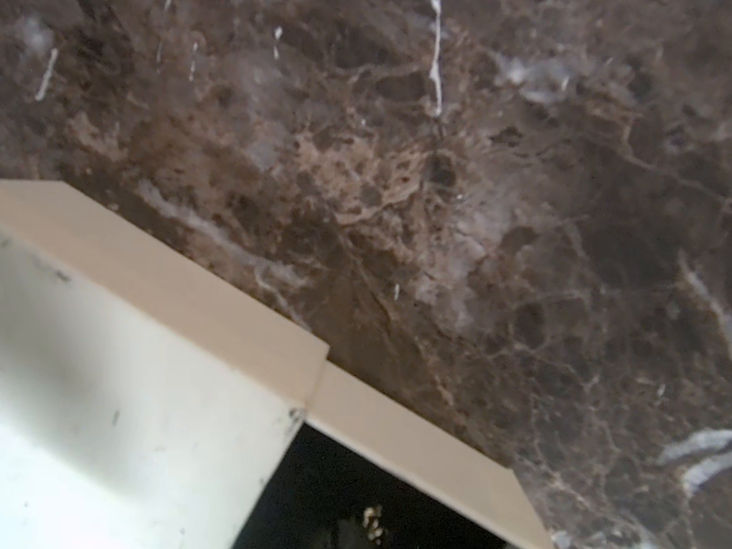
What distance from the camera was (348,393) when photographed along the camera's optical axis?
103 mm

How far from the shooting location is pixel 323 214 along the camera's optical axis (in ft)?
0.37

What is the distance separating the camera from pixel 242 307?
10.6cm

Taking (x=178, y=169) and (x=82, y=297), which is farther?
(x=178, y=169)

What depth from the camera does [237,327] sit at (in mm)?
94

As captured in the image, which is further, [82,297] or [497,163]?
[497,163]

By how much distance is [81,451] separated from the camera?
0.08 m

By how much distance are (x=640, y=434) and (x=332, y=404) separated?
0.271 ft

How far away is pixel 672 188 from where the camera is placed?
0.360ft

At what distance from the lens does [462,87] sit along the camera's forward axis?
10.7cm

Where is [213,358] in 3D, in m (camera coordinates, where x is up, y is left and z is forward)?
(-0.014, 0.028, 0.080)

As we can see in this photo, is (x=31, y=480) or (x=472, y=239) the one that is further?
(x=472, y=239)

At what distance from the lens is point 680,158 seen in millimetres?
109

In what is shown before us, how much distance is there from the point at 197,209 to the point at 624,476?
128 millimetres

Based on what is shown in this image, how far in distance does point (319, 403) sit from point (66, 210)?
0.07 meters

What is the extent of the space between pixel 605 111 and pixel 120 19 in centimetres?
11.4

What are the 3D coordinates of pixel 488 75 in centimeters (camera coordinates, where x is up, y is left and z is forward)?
(4.2, -2.7, 10.6)
